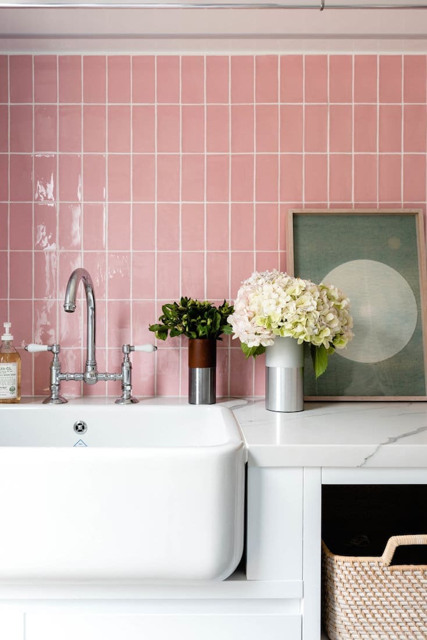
- How long is the chrome faucet pipe at (91, 318), measured along its longest visible side? (in m)
- 0.30 metres
- How far does the chrome bridge faucet at (90, 348) lie from the point of view of this shot? (in m)
- 1.92 metres
- Can you tell how far the white and silver vase at (285, 376) is from the camera? (in m)
- 1.76 metres
- how far between the white and silver vase at (285, 376) and the brown and silver vase at (202, 371)
(in m)
- 0.23 metres
- Is the breadth of the chrome bridge faucet at (90, 348) smaller than 0.2 metres? Write 1 for yes and 0 for no.
- 0
- Across, is the chrome faucet pipe at (91, 318) bigger than 0.1 metres? Write 1 for yes and 0 for no.
- 0
- Would a 0.1 metres slot accommodate the brown and silver vase at (202, 371) widthwise? Write 1 for yes and 0 for no.
- 1
- Test: the white and silver vase at (285, 376) width greater than 0.2 metres? Write 1 for yes and 0 for no.
- 0
